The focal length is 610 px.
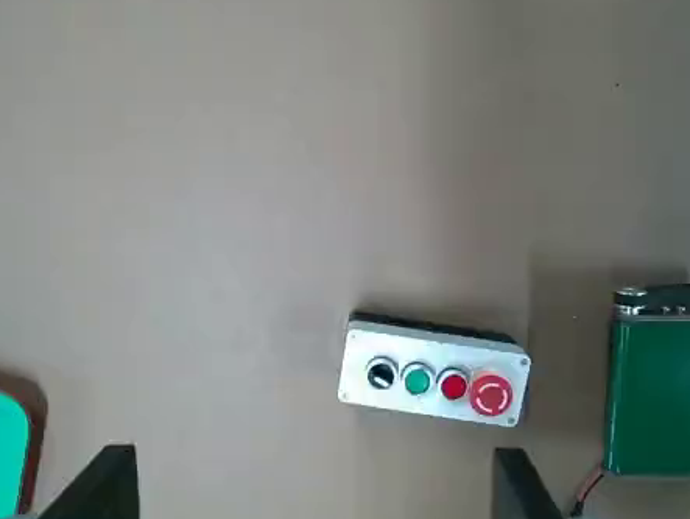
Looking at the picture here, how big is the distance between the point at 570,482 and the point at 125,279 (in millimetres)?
514

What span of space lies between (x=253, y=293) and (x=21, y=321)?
244 mm

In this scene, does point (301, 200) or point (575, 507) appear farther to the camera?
point (575, 507)

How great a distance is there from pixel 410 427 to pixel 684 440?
262 mm

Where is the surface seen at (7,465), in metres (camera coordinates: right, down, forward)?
(-0.360, 0.219, 0.642)

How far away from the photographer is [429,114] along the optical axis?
579 mm

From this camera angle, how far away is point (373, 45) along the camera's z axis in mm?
570

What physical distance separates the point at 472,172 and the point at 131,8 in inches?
14.16

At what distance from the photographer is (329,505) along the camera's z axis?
0.653 m

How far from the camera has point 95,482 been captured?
0.398 ft

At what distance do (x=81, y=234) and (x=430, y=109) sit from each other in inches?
14.46

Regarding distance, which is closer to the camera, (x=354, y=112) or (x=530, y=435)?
(x=354, y=112)

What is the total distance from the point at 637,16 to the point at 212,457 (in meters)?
0.611

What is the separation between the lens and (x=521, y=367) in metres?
0.552

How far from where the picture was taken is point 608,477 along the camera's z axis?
63.8 cm

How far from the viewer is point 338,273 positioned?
23.95 inches

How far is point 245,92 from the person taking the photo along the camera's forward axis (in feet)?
1.903

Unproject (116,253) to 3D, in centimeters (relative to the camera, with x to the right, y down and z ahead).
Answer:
(-23.1, -0.6, 61.1)

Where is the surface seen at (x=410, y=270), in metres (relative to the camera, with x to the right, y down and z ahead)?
(0.066, 0.011, 0.606)

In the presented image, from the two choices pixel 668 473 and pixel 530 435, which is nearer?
pixel 668 473

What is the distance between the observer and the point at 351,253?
1.983 ft
